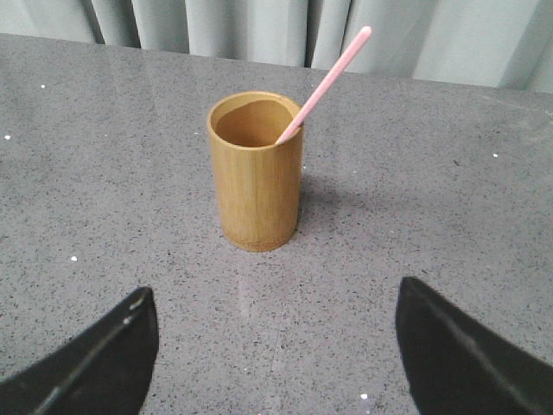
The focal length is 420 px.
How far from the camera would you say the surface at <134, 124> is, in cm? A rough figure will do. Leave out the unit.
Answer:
56
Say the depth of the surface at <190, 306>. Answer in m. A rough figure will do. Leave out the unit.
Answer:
0.37
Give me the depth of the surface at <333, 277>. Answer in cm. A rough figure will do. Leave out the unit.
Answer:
39
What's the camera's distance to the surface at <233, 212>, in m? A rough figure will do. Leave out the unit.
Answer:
0.38
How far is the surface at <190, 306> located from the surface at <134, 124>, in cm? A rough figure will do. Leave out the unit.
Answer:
29
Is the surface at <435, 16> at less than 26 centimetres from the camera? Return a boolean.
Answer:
False
